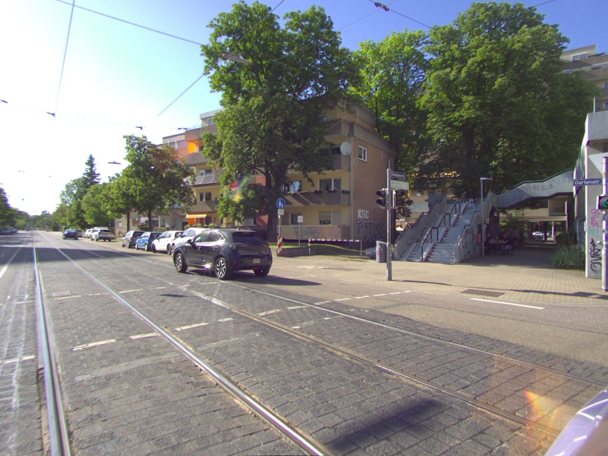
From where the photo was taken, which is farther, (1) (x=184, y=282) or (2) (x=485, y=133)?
(2) (x=485, y=133)

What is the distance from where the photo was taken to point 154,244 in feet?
83.1

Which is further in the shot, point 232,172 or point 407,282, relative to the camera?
point 232,172

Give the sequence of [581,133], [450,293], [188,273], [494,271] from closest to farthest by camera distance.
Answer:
[450,293], [188,273], [494,271], [581,133]

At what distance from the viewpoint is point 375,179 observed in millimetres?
34625

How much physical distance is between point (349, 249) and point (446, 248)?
8.12m

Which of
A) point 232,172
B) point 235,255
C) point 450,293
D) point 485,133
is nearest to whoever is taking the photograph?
point 450,293

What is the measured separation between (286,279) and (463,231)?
12.3m

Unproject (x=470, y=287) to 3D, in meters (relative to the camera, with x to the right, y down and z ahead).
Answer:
(4.55, 1.58, 10.59)

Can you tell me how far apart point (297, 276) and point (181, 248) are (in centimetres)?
439

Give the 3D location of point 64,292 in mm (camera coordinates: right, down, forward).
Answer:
(-5341, 1383, 8193)

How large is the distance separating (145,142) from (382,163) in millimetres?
22996

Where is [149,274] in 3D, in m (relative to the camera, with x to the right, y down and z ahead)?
(-4.91, 1.41, 11.75)

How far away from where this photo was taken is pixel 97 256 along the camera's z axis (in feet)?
60.2

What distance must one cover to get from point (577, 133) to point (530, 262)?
66.7ft

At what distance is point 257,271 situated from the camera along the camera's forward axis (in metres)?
12.9

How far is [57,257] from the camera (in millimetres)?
17287

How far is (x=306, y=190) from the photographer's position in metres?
31.7

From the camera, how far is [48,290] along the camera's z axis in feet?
27.8

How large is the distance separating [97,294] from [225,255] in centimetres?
390

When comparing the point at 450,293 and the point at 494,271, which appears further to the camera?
the point at 494,271

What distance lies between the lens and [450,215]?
2665 cm

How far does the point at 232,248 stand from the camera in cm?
1111
